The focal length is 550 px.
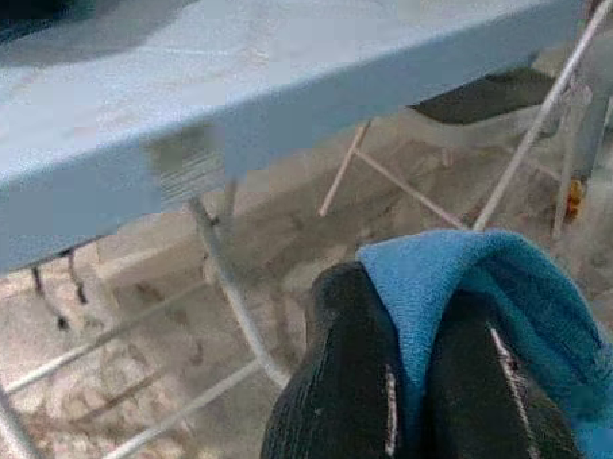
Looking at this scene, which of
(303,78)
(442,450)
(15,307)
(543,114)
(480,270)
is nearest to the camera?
(442,450)

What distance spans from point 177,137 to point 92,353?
996 millimetres

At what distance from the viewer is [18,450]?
2.408 ft

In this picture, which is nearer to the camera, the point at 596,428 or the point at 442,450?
the point at 442,450

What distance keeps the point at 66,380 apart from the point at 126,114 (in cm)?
97.8

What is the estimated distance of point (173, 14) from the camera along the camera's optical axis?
1.263ft

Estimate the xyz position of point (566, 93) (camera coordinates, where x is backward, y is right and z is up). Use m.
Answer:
(-0.964, 0.468, 0.245)

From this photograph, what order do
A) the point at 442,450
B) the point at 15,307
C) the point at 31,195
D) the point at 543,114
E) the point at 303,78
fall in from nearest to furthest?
1. the point at 442,450
2. the point at 31,195
3. the point at 303,78
4. the point at 543,114
5. the point at 15,307

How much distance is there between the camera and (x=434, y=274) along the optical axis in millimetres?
73

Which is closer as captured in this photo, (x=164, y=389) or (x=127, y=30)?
(x=127, y=30)

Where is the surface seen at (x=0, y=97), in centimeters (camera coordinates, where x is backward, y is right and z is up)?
(-27.7, -14.3, 6.2)

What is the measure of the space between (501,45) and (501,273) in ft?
1.213

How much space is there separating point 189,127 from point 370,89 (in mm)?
122

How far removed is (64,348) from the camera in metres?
1.156

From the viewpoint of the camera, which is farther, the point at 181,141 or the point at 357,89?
the point at 357,89

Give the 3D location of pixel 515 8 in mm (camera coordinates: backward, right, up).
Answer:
(-407, 156, 165)

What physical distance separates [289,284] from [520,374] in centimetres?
118.5

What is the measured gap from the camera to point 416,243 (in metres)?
0.084

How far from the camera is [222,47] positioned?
0.333m

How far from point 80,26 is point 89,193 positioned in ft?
0.550

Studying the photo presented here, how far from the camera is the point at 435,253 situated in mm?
77

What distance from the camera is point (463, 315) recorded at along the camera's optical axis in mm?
72

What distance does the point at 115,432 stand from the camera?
0.998 meters
